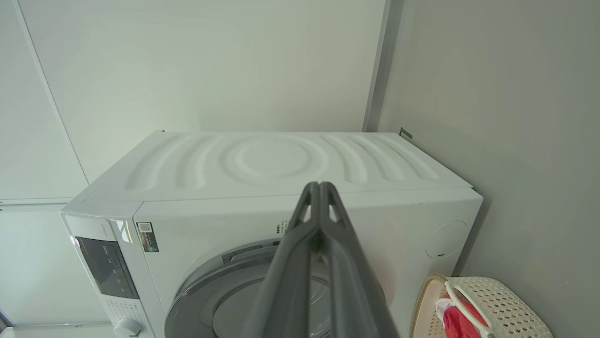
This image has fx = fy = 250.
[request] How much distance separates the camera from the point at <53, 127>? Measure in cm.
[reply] 86.4cm
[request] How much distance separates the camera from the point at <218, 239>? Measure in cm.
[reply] 47.7cm
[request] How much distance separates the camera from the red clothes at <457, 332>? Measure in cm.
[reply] 44.3cm
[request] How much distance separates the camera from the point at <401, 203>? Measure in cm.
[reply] 47.7cm
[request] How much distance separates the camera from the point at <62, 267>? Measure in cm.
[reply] 101.6cm
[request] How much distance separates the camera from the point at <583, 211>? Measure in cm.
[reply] 35.4cm
